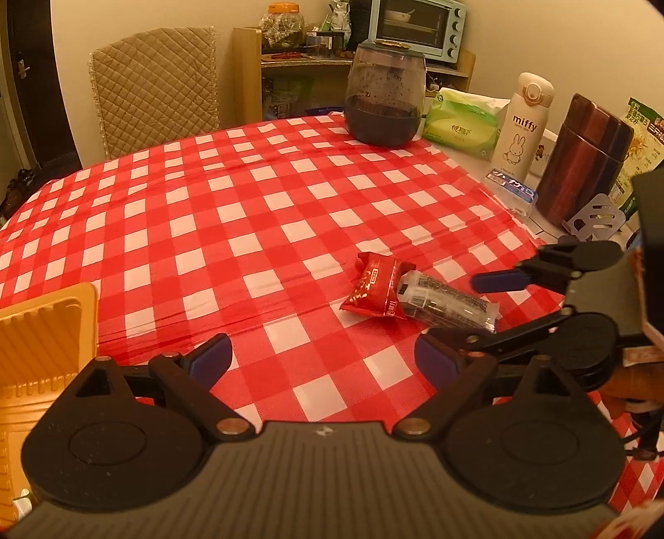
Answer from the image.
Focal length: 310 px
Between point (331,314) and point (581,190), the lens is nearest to point (331,314).
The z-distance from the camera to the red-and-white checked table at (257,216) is 32.0 cm.
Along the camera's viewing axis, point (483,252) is 30.2 cm out.
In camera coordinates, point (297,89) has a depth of 118.2 cm.
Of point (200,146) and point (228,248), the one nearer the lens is point (228,248).
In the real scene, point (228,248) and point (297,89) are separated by 115.7 cm, point to point.
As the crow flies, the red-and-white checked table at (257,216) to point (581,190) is 43.7 cm.
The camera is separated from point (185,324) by 22.2 cm.
